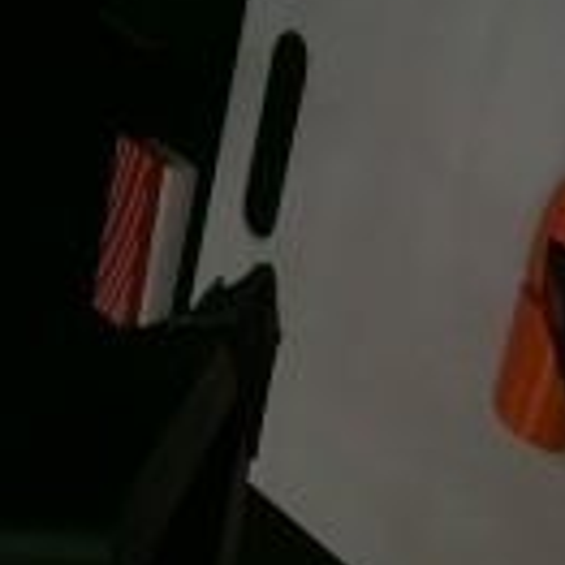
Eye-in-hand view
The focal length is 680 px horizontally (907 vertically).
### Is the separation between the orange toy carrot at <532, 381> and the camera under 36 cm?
Yes

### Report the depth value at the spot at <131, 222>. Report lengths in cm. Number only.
38.3

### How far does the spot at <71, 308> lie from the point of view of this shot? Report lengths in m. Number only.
0.450

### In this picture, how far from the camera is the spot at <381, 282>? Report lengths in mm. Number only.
306

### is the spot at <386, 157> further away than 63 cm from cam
No

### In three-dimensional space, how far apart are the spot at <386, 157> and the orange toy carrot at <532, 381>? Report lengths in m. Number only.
0.098

